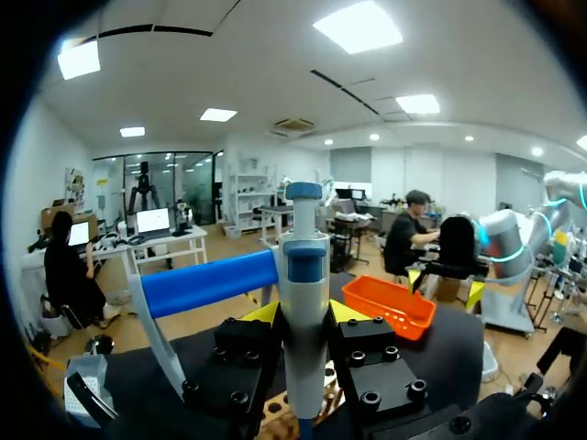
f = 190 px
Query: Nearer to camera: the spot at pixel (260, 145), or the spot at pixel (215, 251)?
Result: The spot at pixel (215, 251).
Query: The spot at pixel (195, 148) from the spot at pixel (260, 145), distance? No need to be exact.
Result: Around 2.1 metres, point to point.
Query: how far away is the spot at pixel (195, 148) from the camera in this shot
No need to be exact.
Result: 4.8 metres.
